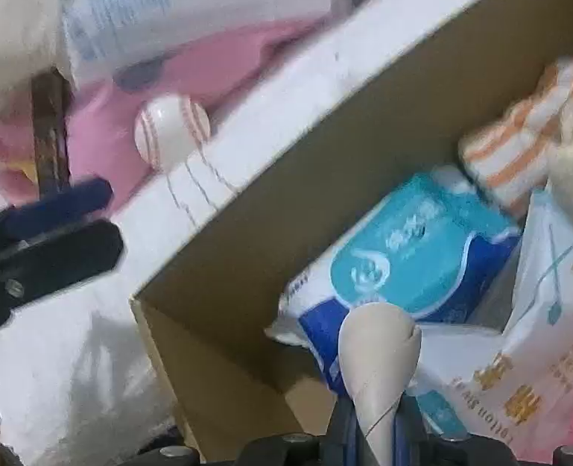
depth from camera for the spot at pixel <13, 231>
No need to be exact. Spell it out. twenty-five centimetres
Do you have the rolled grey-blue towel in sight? no
Estimate the distance between the camera and the cardboard box at pixel <536, 15>. No need to be exact. Spell it out. If it isn't there, say "absent". twenty-seven centimetres
